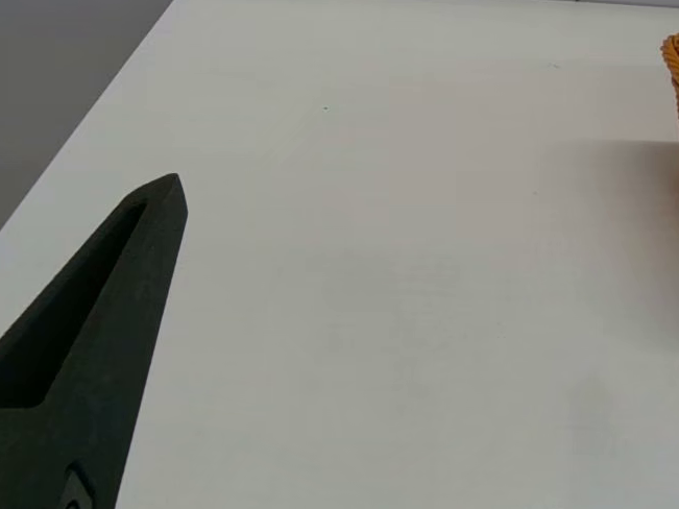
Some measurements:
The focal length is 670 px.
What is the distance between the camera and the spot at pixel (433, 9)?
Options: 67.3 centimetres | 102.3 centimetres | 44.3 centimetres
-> 67.3 centimetres
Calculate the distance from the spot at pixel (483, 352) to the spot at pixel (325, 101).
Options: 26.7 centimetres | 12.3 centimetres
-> 26.7 centimetres
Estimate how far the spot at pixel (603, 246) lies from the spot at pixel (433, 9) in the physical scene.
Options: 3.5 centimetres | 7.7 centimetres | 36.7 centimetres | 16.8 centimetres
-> 36.7 centimetres
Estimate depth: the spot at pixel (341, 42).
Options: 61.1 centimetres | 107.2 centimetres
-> 61.1 centimetres
